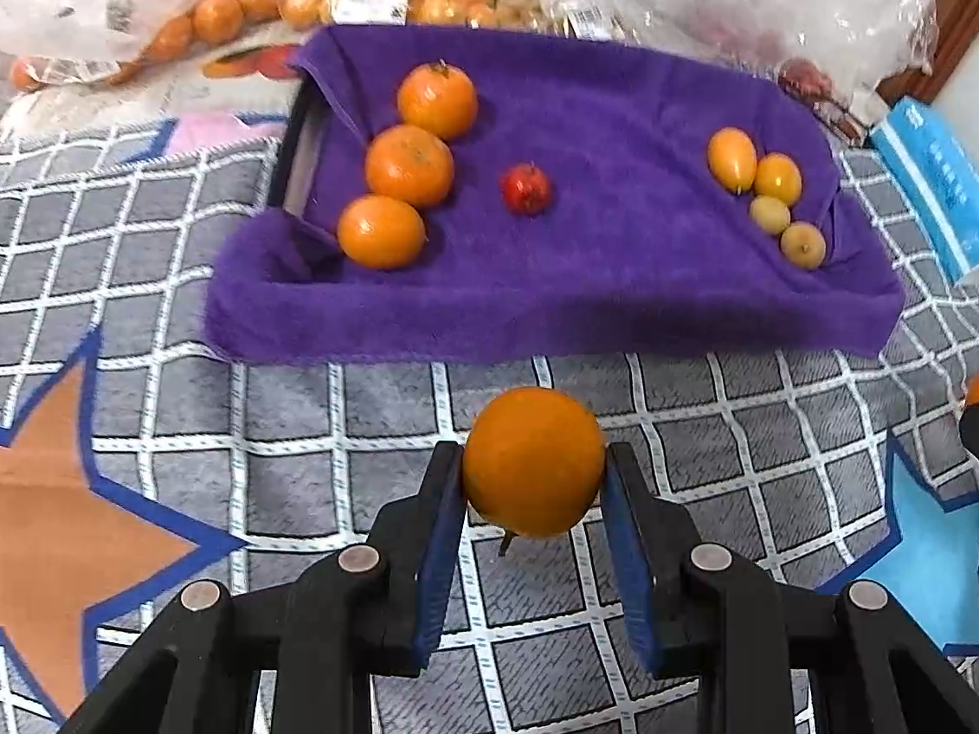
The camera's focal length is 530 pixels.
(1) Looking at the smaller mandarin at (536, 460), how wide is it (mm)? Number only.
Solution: 31
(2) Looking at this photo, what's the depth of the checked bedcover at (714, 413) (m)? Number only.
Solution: 0.229
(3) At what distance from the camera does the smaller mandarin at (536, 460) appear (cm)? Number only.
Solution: 10.3
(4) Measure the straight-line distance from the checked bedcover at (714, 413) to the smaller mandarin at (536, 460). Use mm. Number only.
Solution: 151
